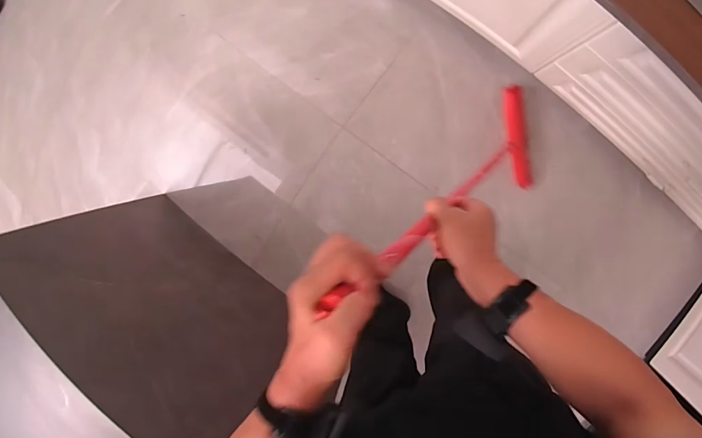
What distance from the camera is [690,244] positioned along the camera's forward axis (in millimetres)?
1226

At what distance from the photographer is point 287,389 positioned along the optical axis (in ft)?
1.145

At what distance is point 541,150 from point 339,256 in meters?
1.109

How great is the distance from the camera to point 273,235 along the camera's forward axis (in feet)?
4.837

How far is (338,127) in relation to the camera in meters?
1.393

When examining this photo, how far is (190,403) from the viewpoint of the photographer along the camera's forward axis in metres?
0.781

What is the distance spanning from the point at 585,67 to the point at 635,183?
61.6cm

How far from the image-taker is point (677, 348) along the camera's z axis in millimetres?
1149

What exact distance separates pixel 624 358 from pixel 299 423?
32.0 cm

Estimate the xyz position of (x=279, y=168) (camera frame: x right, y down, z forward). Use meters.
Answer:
(-0.251, -0.172, 1.467)

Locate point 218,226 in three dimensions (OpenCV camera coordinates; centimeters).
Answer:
(-46.3, 2.9, 144.8)

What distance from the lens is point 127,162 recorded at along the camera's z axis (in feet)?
4.906

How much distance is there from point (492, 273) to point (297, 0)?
1240 millimetres

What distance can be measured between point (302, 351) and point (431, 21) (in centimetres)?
122.6

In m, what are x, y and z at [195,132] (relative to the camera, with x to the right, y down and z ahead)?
(-0.574, -0.298, 1.464)

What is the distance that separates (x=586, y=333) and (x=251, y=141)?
1.283 m

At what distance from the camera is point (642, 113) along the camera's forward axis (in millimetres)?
796

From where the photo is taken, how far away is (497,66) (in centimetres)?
122.3
